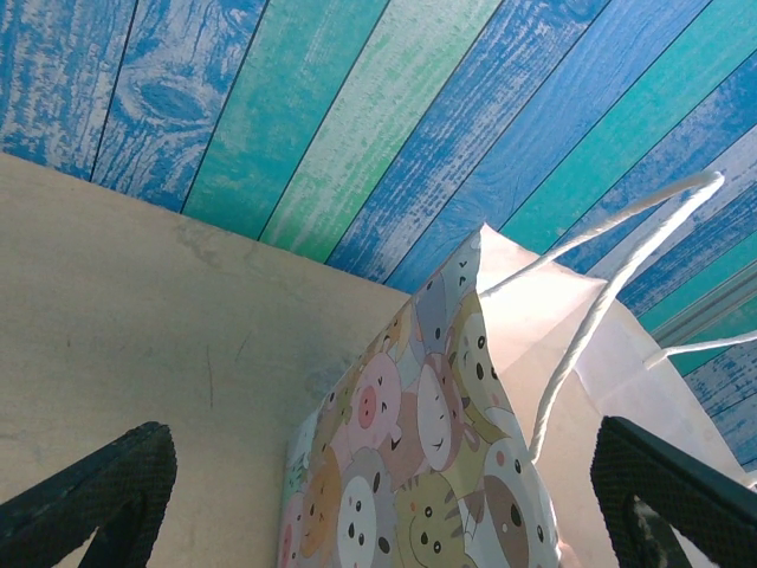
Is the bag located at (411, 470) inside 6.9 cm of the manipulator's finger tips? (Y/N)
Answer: N
